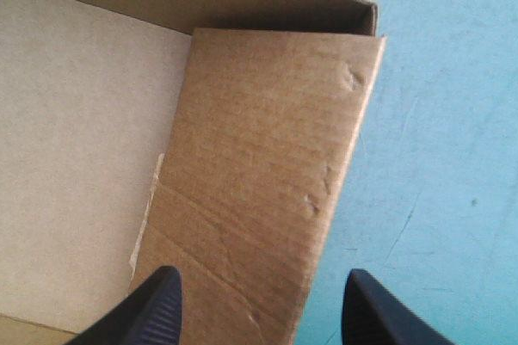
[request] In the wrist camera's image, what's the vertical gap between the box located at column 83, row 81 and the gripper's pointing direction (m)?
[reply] up: 0.045 metres
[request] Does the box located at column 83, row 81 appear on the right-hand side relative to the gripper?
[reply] no
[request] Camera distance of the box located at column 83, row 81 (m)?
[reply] 0.230 metres
